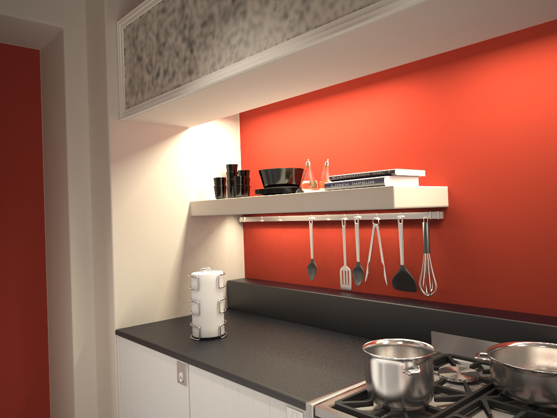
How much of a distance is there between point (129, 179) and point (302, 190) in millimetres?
910

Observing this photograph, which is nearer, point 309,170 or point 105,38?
point 309,170

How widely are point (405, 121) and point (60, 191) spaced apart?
1862 millimetres

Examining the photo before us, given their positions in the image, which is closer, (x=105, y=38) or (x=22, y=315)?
(x=105, y=38)

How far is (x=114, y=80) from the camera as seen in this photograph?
8.07 feet

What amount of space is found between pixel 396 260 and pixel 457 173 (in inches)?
18.7

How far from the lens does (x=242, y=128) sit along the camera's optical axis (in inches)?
117

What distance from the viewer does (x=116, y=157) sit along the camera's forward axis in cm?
245

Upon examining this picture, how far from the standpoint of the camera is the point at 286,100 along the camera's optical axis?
2662mm

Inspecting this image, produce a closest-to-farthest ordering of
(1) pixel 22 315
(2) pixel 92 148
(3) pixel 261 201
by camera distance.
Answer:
(3) pixel 261 201
(2) pixel 92 148
(1) pixel 22 315

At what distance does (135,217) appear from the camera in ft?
8.24

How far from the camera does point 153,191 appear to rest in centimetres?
258

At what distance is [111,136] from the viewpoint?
2.44 meters

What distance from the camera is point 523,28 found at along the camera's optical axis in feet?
4.53

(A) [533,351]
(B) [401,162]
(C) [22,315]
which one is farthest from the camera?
(C) [22,315]

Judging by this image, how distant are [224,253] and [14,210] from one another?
1.22 meters

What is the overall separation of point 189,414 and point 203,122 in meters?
1.46

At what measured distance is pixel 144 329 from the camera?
7.83ft

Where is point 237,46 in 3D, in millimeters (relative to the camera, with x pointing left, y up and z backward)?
(148, 576, -1740)

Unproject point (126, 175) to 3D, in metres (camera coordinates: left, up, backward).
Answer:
(0.78, 0.16, -2.49)

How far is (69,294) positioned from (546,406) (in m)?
2.23

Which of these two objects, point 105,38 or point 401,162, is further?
point 105,38

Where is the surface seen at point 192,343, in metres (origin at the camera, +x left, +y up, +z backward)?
(0.37, -0.60, -2.10)
